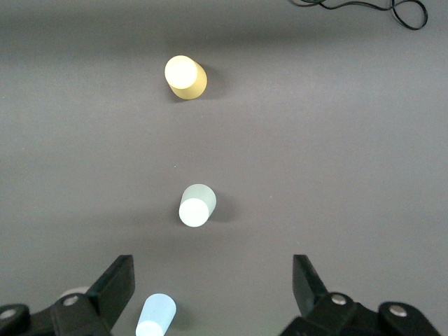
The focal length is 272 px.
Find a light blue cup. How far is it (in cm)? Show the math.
Pixel: (155, 315)
Edges: (142, 312), (170, 322)
Apparent size = sqrt((170 - 142)**2 + (322 - 312)**2) = 30 px
Physical size ~ 6.7 cm
Depth = focal length * physical size / apparent size = 272 * 6.7 / 30 = 60.7 cm
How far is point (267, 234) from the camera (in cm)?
60.2
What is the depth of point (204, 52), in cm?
54.7
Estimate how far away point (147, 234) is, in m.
0.61
